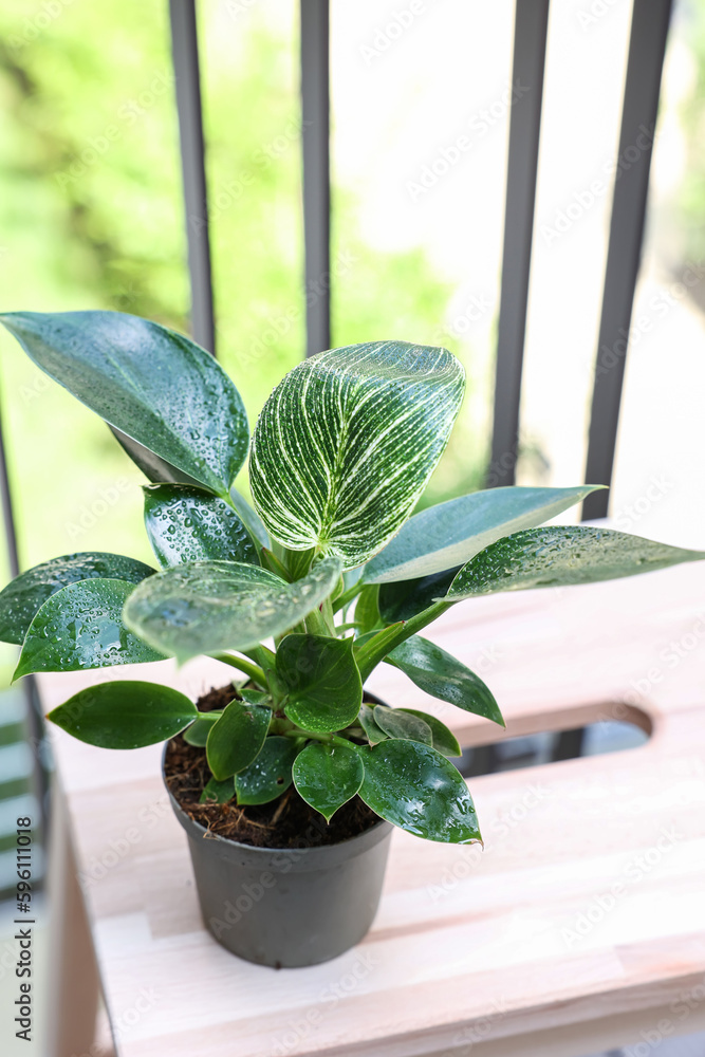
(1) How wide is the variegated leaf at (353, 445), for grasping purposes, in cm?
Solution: 8.5
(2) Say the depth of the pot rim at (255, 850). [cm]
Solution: 72.5
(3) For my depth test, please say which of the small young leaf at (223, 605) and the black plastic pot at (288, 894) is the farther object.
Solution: black plastic pot
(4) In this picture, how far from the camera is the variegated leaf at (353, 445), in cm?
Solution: 65.9
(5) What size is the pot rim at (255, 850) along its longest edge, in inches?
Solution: 4.3
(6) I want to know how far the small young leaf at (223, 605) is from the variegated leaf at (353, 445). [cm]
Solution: 11.3
